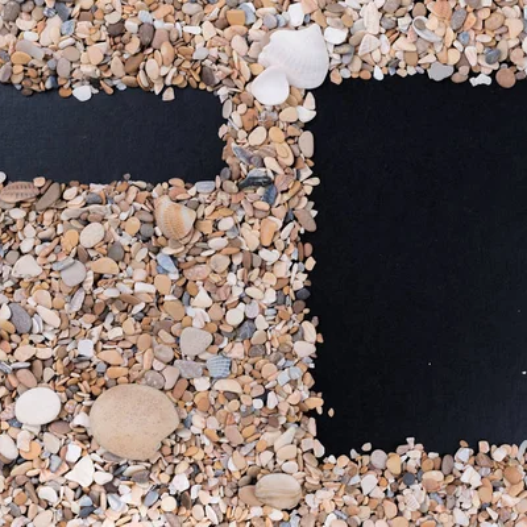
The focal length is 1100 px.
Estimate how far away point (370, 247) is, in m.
0.60
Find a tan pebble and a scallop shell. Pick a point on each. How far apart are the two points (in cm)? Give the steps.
Tan pebble: pixel (278, 490), depth: about 58.7 cm
Scallop shell: pixel (298, 55), depth: about 59.1 cm
Gap across the image: about 23.4 cm
Depth gap = 59.1 - 58.7 = 0.4 cm
Straight-line distance = sqrt(gap across the image^2 + depth gap^2) = sqrt(23.4^2 + 0.4^2) = 23.4 cm
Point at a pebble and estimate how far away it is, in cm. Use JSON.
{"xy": [132, 420], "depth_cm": 57.8}
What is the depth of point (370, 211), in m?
0.60
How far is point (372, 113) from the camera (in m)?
0.60
